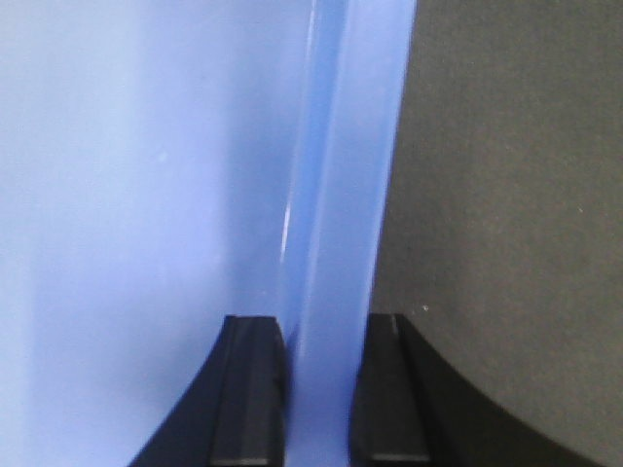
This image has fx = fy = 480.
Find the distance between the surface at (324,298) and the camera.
0.099 meters
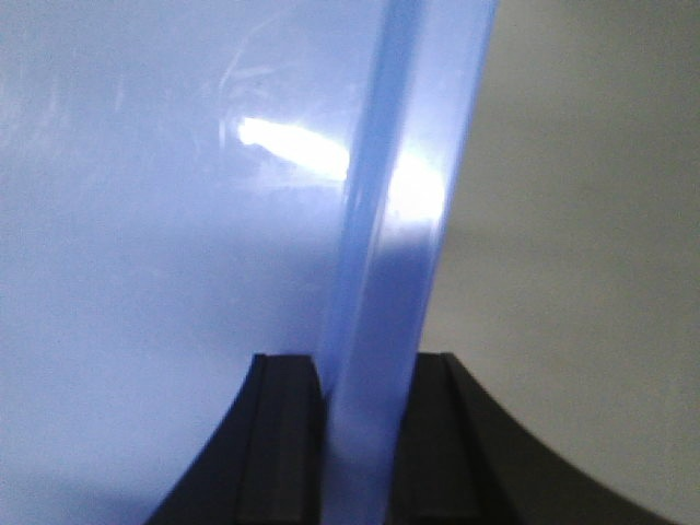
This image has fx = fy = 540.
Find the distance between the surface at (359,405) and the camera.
0.095 meters
